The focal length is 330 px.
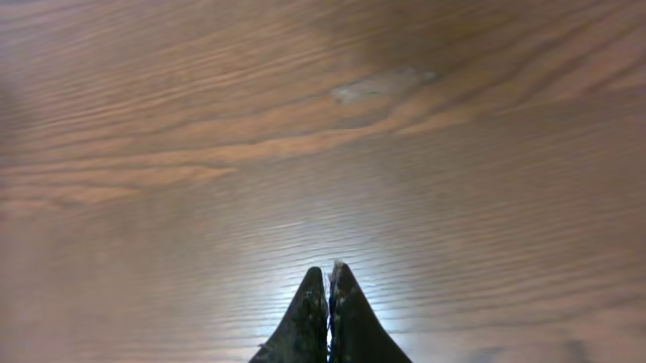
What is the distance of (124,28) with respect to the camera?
0.318m

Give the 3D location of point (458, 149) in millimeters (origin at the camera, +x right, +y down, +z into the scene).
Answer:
(111, -24, 260)

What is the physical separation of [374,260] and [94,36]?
1.140 feet

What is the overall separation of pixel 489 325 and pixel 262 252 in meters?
0.195

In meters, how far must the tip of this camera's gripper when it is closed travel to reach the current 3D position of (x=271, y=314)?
0.220

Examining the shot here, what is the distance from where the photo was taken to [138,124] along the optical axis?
316 millimetres

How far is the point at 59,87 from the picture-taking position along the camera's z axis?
1.093 ft

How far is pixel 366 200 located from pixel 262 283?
0.120 metres

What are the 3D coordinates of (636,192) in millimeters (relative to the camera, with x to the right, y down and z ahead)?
(231, 9, 237)

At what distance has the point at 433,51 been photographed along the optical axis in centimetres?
26.3

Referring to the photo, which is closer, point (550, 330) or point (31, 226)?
point (550, 330)

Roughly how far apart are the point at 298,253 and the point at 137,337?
0.188 m

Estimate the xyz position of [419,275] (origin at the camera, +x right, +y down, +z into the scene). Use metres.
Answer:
(0.081, 0.079, 0.268)

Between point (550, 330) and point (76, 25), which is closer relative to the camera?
point (550, 330)

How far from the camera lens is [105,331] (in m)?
0.327

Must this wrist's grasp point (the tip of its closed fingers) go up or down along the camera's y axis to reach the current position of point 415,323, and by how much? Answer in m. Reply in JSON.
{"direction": "down", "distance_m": 0.083}

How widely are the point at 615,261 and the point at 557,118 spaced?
0.114m

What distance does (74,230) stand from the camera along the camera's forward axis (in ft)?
1.090

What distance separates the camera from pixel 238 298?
299 millimetres

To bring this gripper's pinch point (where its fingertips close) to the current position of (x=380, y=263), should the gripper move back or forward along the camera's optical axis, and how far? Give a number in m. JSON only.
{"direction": "forward", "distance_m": 0.179}

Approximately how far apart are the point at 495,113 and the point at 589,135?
0.225ft

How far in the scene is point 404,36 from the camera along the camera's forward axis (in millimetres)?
267

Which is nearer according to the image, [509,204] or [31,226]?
[509,204]

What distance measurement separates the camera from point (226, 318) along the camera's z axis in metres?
0.302

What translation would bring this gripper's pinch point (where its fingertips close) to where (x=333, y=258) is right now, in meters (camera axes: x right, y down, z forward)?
(0.012, 0.033, 0.187)
